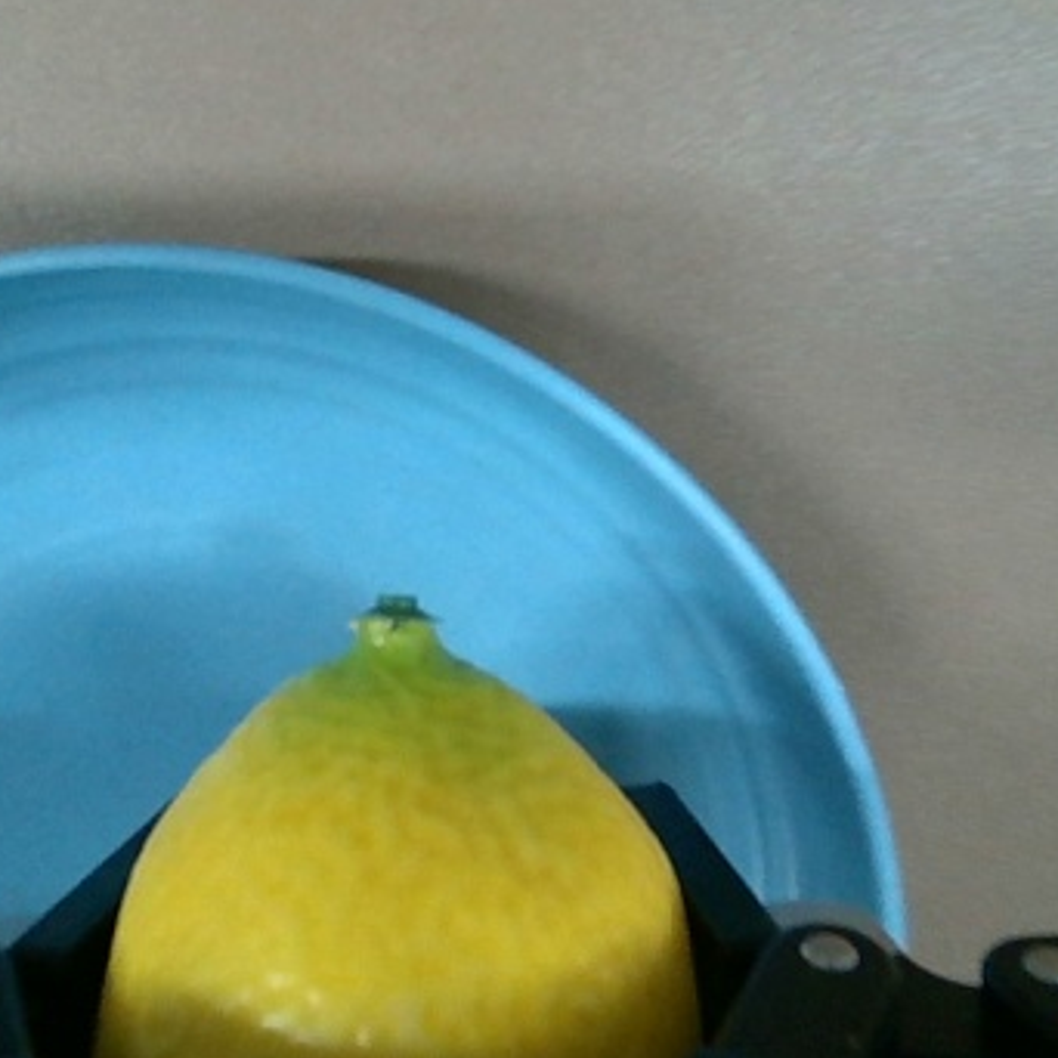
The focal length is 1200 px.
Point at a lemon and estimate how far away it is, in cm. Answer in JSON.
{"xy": [397, 907], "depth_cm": 9.9}
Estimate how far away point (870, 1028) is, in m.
0.10
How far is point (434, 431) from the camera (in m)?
0.17
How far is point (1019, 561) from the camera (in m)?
0.18
